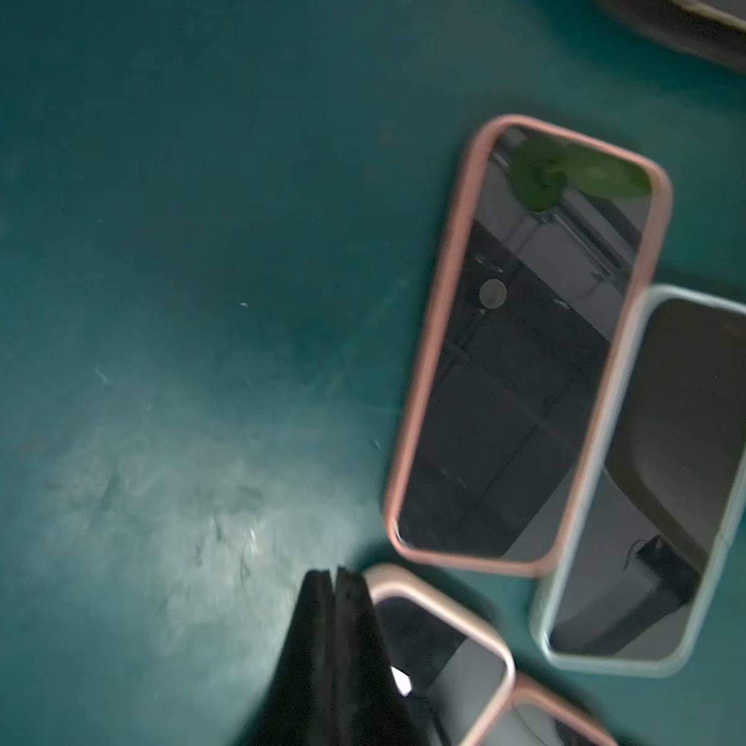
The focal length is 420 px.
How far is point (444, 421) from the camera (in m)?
0.155
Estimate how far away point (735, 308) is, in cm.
16.2
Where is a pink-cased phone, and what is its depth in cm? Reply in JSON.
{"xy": [520, 349], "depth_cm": 15.5}
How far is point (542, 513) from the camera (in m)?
0.166
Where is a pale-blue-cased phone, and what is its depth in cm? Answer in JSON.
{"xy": [663, 478], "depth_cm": 16.9}
